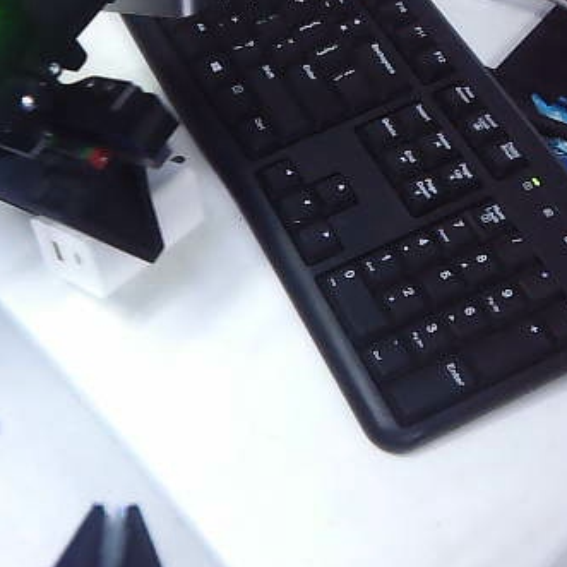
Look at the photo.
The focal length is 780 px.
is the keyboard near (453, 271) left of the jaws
no
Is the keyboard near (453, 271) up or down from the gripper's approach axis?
down
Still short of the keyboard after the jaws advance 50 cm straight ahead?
no
